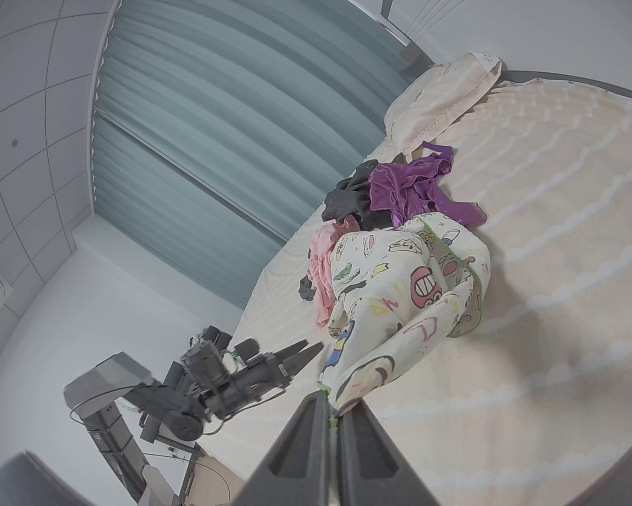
Input: The point at (131, 243) is how far from the point at (384, 133)? [m] No need to be exact.
Output: About 3.3 meters, straight-line.
Input: So how far away from us is the point at (140, 322) in this picture? [m] No need to be exact.
Output: Depth: 2.4 meters.
Input: Say the depth of the point at (131, 243). [m] No need to be exact.
Output: Approximately 2.6 meters.
Input: What's the camera depth reading for the point at (231, 293)? [m] No need to be exact.
Output: It's roughly 2.9 meters from the lens.
Input: The point at (384, 133) is how far from the camera? [m] No need to be exact.
Output: Approximately 1.4 meters.
Input: Estimate the camera's range to the point at (265, 101). [m] No need to be exact.
Output: About 1.4 meters from the camera.
Input: Check whether the point at (515, 214) lies at a greater depth than the point at (219, 175). Yes or no?
Output: no
Input: Kindly provide the distance between the point at (265, 101) and the point at (231, 293). [m] No need to be exact.
Output: Approximately 2.3 meters.
